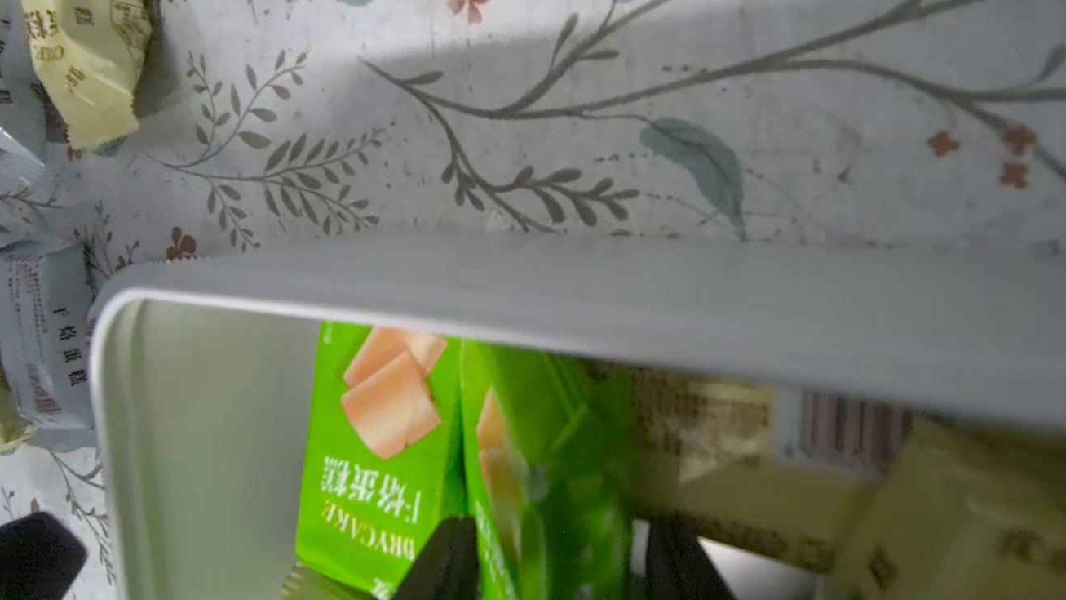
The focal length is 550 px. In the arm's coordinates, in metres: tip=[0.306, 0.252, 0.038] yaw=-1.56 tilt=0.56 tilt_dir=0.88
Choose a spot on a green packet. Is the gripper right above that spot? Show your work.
Green packet: at (550, 425)
Spot straight below the gripper: (570, 547)
Offset right in the picture ≈ 0.003 m
Offset up in the picture ≈ 0.027 m
Picture right, in the arm's axes = (cos(yaw), sin(yaw)) = (cos(-1.56), sin(-1.56)) = (0.011, -1.000)
Picture up, in the arm's axes = (-sin(yaw), cos(yaw)) = (1.000, 0.011)
Move = offset right × picture right + offset up × picture up = 0.003 × (0.011, -1.000) + 0.027 × (1.000, 0.011) = (0.027, -0.003) m
Target = tip + move = (0.306, 0.252) + (0.027, -0.003) = (0.333, 0.249) m
Distance to move = √(0.027² + (-0.003)²) = 0.027 m
Lined up (within 0.02 m)? 0.027 ≥ 0.02, so no
